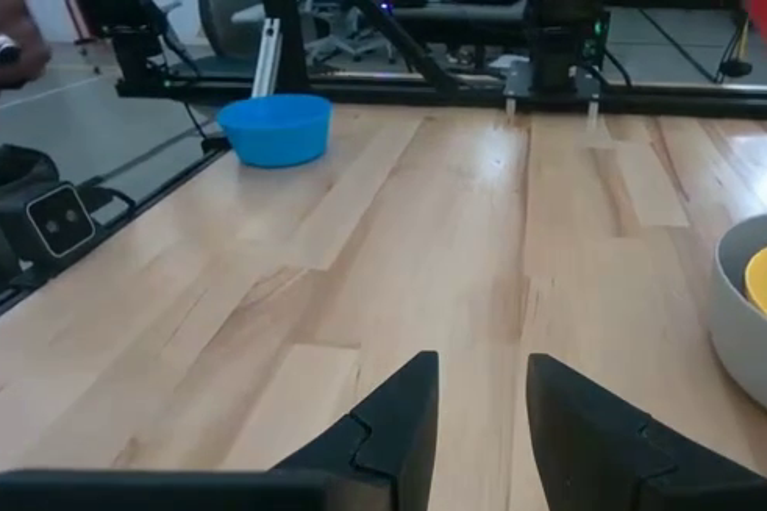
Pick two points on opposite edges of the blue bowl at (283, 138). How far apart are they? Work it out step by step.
Actual span ~ 10.1 cm
Edges: (228, 138), (329, 124)
Span in pixels = sqrt((329 - 228)**2 + (138 - 124)**2) = 102 px
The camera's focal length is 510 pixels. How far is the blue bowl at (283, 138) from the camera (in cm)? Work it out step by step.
Depth = focal length * actual span / span in pixels = 510 * 10.1 / 102 = 50.5 cm
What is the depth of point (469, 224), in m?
0.424
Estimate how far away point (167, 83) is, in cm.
74.4
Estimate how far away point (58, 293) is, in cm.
35.0
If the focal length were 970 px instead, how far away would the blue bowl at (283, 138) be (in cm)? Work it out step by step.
Depth = focal length * actual span / span in pixels = 970 * 10.1 / 102 = 96.0 cm
